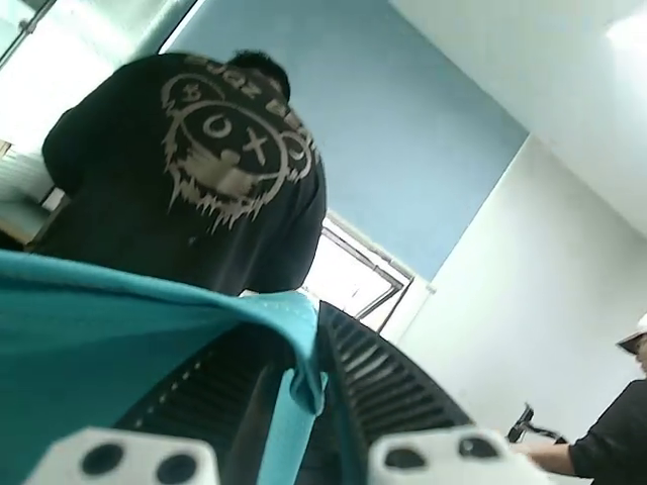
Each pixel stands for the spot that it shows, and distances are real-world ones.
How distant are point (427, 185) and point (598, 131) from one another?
1.00 metres

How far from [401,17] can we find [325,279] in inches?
63.15

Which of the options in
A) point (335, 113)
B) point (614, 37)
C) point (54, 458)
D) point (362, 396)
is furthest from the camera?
point (335, 113)

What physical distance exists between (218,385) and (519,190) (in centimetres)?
314.2

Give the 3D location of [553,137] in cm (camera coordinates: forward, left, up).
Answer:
(285.9, -136.8, 65.6)

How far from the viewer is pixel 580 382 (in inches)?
124.16

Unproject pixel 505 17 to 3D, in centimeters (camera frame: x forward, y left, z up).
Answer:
(230.8, -86.5, 113.7)

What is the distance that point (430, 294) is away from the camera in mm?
2873

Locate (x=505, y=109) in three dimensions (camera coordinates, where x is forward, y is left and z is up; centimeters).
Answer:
(287.6, -107.8, 83.8)

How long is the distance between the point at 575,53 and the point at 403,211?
46.79 inches

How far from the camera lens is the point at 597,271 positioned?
314.2cm

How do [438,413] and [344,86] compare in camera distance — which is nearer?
[438,413]

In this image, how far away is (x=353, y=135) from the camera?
8.776 feet

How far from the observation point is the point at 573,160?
2.92 metres

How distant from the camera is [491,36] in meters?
2.46

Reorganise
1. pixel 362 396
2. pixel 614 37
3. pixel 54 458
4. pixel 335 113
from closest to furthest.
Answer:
pixel 54 458 → pixel 362 396 → pixel 614 37 → pixel 335 113

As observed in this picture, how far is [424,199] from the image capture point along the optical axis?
279.6 cm

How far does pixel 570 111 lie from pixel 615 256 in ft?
3.87

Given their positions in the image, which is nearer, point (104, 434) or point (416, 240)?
point (104, 434)

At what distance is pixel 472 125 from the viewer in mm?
2834

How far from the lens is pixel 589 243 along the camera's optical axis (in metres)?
3.12

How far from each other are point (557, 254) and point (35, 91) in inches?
117.47

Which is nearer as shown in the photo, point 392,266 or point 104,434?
point 104,434
